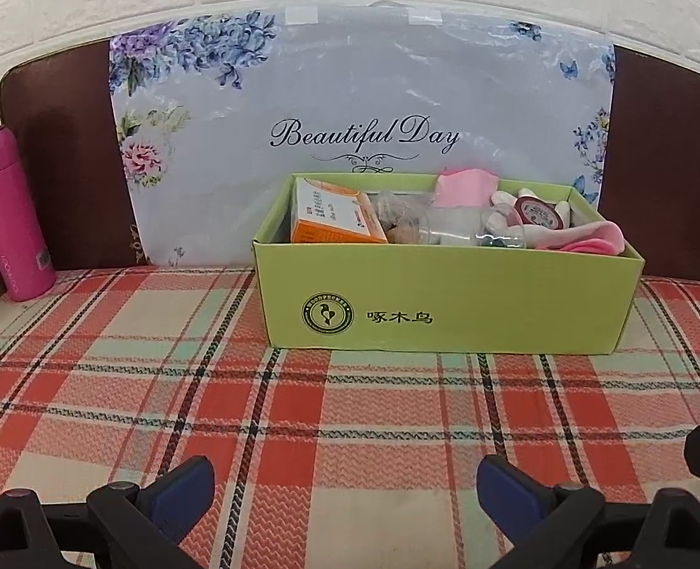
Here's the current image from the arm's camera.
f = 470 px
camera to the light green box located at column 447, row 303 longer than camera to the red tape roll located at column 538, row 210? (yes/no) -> no
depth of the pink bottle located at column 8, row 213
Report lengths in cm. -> 40.3
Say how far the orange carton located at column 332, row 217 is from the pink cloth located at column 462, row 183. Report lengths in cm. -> 13.8
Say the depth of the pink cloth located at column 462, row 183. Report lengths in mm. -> 409
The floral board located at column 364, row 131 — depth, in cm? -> 42.2
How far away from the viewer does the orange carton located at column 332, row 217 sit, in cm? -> 34.2
